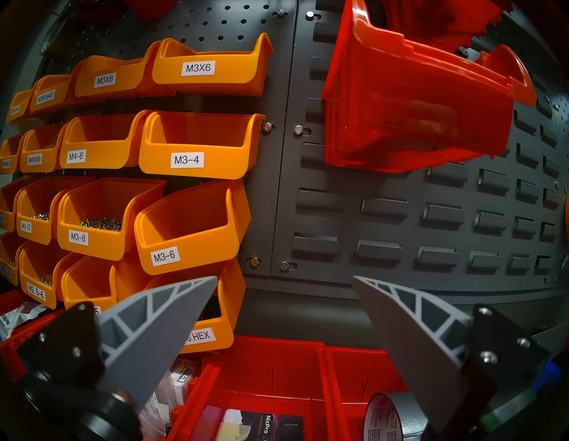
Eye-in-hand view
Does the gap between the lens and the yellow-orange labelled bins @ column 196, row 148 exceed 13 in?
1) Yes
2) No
2

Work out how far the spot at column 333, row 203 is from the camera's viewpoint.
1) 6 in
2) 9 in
2

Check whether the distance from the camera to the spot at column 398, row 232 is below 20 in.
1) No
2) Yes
2

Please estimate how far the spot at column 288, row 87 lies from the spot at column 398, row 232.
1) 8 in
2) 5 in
1

